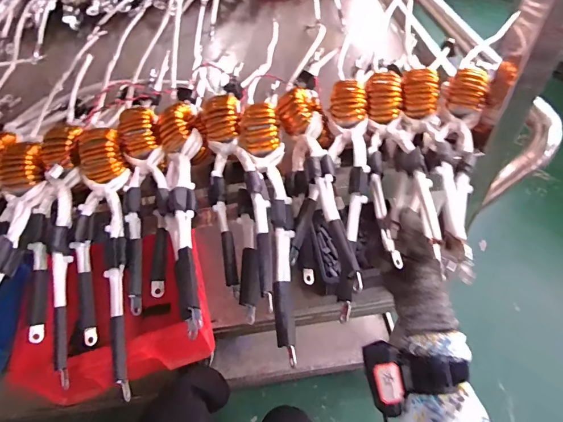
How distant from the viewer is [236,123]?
0.447m

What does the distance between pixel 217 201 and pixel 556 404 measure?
1235mm

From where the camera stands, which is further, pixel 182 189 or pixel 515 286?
pixel 515 286

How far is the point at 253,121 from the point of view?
434mm

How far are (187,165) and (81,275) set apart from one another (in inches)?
6.48

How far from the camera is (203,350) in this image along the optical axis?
700 millimetres

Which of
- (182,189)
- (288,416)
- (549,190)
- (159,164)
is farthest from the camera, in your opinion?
(549,190)

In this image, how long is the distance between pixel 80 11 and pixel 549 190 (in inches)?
71.00

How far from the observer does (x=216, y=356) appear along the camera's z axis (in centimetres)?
111.4

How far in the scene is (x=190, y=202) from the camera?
38.3cm

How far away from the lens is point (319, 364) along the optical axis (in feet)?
3.472

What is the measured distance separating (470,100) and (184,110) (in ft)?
1.137

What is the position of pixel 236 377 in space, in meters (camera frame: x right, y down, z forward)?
(-0.127, 0.472, 1.057)

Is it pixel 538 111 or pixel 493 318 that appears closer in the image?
pixel 538 111

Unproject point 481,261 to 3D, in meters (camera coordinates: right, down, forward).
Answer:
(0.769, 0.194, 1.431)

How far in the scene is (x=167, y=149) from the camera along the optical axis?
0.462 meters

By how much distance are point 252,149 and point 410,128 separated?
19.3 cm

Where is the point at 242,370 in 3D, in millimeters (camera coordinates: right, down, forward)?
(-112, 458, 1068)

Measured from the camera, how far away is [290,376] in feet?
3.481

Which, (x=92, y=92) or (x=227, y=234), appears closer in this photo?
(x=227, y=234)

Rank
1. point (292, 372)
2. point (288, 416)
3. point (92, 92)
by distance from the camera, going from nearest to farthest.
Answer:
point (92, 92), point (288, 416), point (292, 372)

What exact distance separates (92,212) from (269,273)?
226 millimetres

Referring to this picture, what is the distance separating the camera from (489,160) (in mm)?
463
